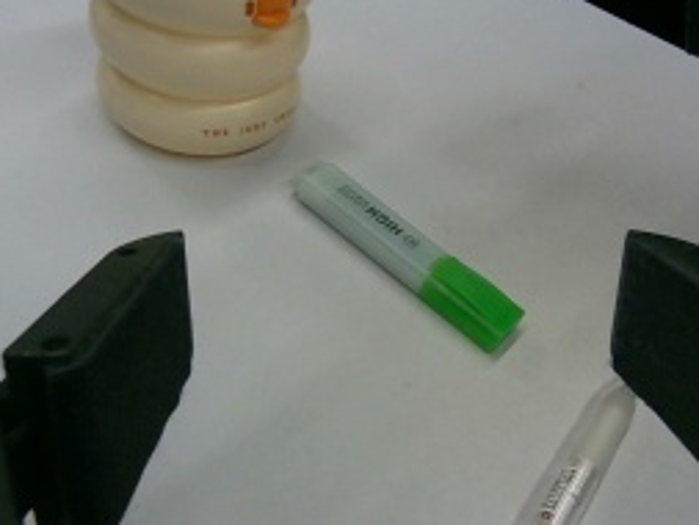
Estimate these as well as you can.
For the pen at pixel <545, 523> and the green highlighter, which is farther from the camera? The green highlighter.
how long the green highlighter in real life Roughly 11.7 centimeters.
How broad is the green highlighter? Roughly 2.1 centimeters.
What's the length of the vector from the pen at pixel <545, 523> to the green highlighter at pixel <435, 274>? Roughly 10.0 centimeters.
